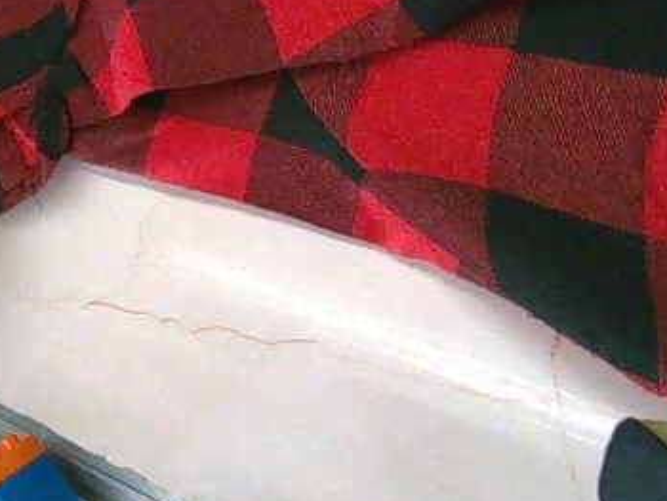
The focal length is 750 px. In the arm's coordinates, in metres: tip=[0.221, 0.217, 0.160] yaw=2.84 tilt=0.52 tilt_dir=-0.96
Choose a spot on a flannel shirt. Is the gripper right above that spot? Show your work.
Flannel shirt: at (500, 8)
Spot straight below the gripper: (452, 252)
Gap right in the picture ≈ 0.008 m
Gap up in the picture ≈ 0.064 m
Picture right, in the arm's axes = (cos(yaw), sin(yaw)) = (cos(2.84), sin(2.84)) = (-0.955, 0.297)
Picture up, in the arm's axes = (-sin(yaw), cos(yaw)) = (-0.297, -0.955)
Move = gap right × picture right + gap up × picture up = 0.008 × (-0.955, 0.297) + 0.064 × (-0.297, -0.955) = (-0.027, -0.059) m
Target = tip + move = (0.221, 0.217) + (-0.027, -0.059) = (0.194, 0.158) m
Length of the move = √((-0.027)² + (-0.059)²) = 0.065 m
Lined up (within 0.02 m)? 0.065 ≥ 0.02, so no
